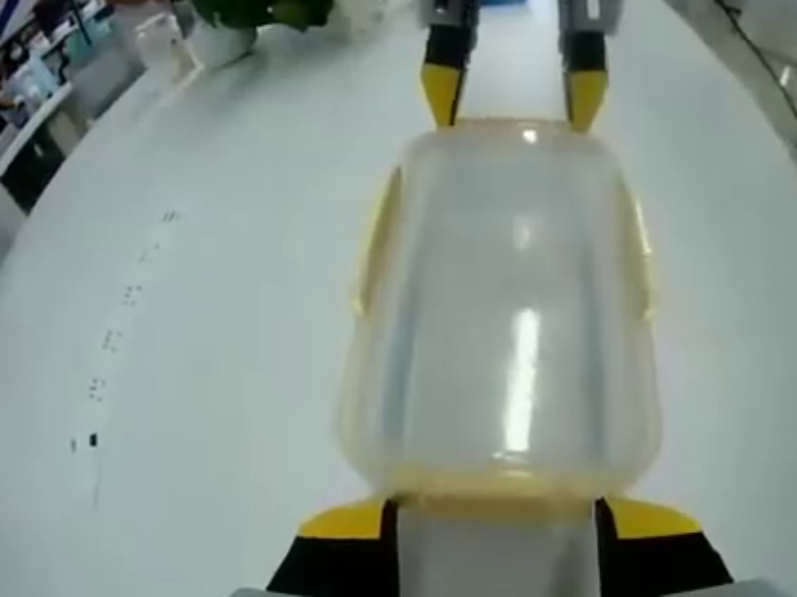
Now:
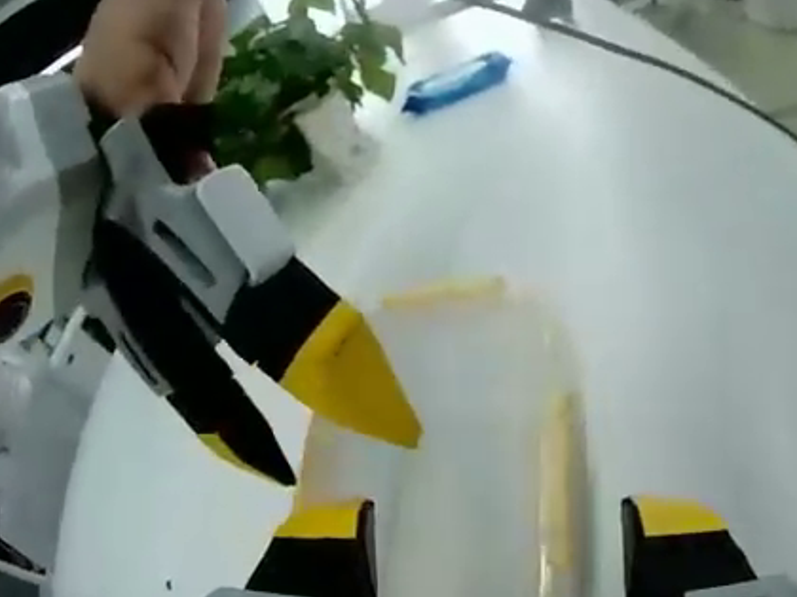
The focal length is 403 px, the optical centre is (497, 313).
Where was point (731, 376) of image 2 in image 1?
[719, 269]
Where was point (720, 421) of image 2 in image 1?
[712, 298]
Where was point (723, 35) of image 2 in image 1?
[709, 37]
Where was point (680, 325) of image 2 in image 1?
[681, 223]
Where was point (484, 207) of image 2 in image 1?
[511, 94]
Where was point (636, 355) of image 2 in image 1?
[648, 234]
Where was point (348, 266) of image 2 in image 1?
[361, 111]
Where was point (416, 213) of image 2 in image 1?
hidden
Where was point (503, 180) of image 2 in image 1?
[529, 79]
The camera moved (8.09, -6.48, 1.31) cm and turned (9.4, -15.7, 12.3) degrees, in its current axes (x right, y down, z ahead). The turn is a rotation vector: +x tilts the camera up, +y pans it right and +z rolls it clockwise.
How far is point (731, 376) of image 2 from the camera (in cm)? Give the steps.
Same point in image 1: (719, 269)
Lens distortion: too large to triangulate
Depth by eye ≈ 18.5 cm
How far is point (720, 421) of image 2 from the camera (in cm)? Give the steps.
Same point in image 1: (712, 298)
Lens distortion: too large to triangulate
Depth by eye ≈ 17.4 cm
